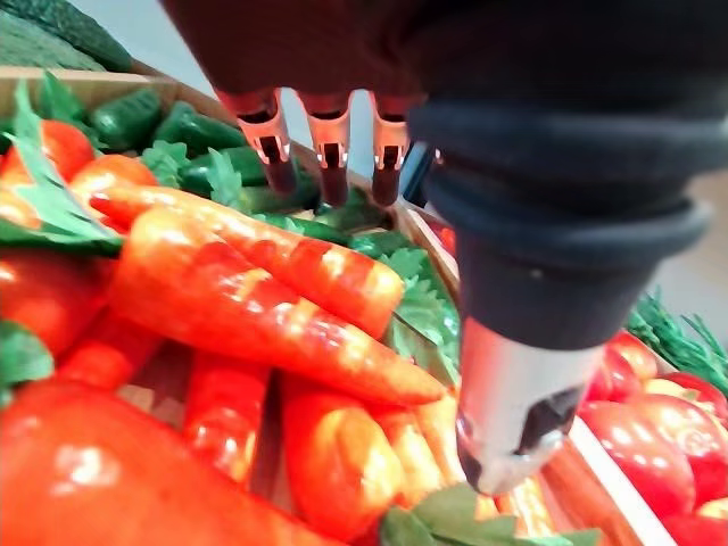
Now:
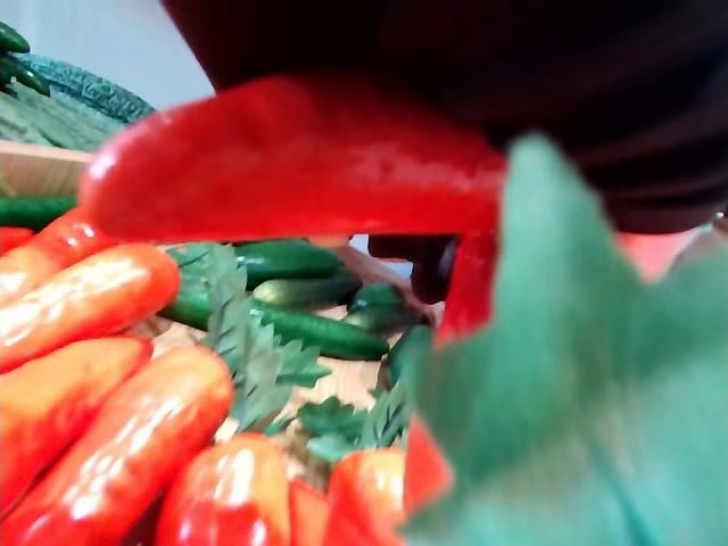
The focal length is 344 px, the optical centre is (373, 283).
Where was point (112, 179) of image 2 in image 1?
moved
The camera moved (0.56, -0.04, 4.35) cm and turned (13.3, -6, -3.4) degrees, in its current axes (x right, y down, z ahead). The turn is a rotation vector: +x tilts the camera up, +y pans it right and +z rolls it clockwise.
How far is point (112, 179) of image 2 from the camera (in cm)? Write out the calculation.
In image 1: it moved, so can't triangulate
Depth by eye ≈ 4.4 cm
